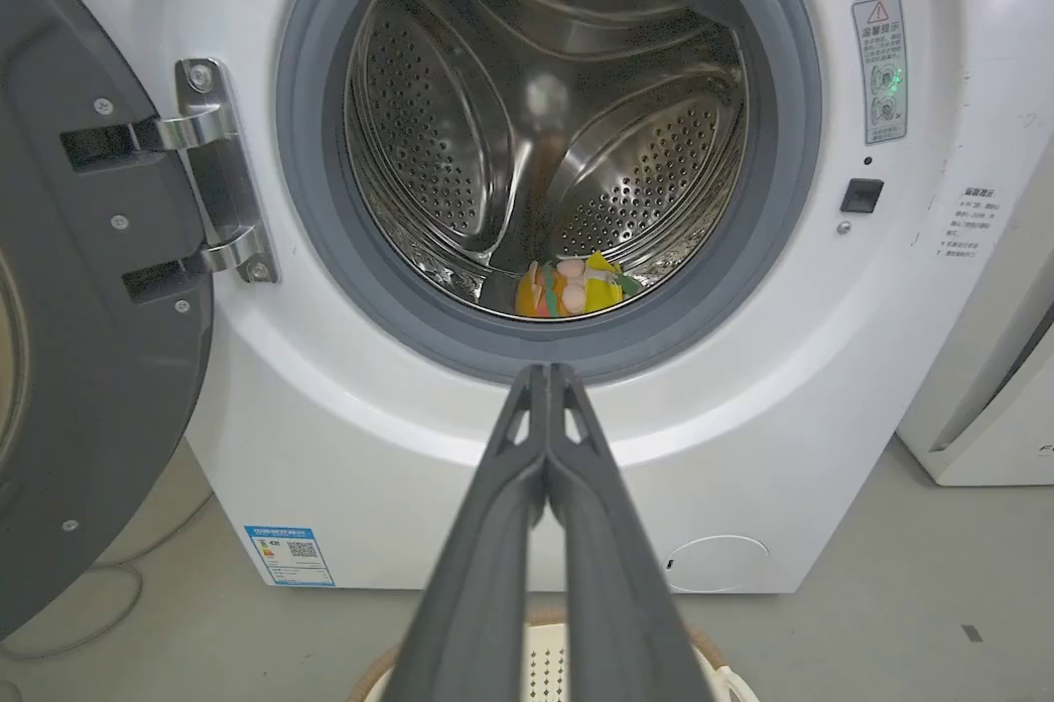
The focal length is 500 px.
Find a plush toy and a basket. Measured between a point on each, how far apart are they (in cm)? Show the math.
Plush toy: at (568, 288), depth: about 59.0 cm
Basket: at (546, 627), depth: about 42.9 cm
Offset across the image: about 31.7 cm
Depth offset = 59.0 - 42.9 = 16.1 cm
Distance = sqrt(offset across the image^2 + depth offset^2) = sqrt(31.7^2 + 16.1^2) = 35.6 cm
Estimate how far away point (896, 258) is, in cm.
33.4
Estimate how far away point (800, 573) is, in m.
0.545
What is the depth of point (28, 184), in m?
0.223
